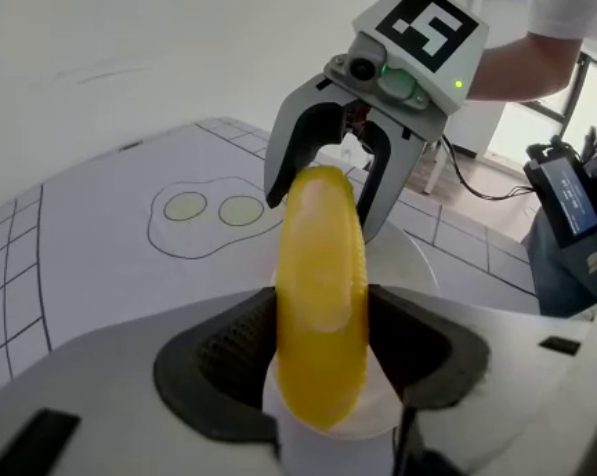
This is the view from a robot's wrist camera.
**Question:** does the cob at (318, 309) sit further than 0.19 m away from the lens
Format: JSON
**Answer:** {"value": false}

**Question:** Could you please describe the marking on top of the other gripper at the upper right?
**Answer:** It has a black-and-white square marker with a blocky pattern.

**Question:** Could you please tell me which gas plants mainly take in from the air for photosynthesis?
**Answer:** Carbon dioxide

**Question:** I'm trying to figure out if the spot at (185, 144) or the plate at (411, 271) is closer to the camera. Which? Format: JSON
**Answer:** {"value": "plate at (411, 271)"}

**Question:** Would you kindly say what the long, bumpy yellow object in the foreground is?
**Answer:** It looks like a corn cob.

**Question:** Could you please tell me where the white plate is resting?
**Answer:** The white plate is on the white table surface, beneath the object being held by the grippers.

